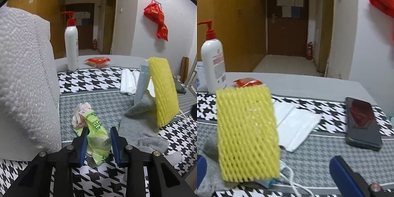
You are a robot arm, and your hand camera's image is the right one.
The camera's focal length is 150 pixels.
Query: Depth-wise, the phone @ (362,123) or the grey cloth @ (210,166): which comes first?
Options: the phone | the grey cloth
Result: the grey cloth
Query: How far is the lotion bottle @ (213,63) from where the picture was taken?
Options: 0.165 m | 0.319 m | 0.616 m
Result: 0.319 m
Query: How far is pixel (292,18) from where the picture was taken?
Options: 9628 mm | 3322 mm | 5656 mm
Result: 3322 mm
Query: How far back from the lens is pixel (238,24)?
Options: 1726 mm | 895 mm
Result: 1726 mm
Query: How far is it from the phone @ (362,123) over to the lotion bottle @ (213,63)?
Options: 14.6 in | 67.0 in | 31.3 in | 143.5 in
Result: 14.6 in
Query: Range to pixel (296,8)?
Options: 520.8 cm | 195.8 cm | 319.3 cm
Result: 319.3 cm
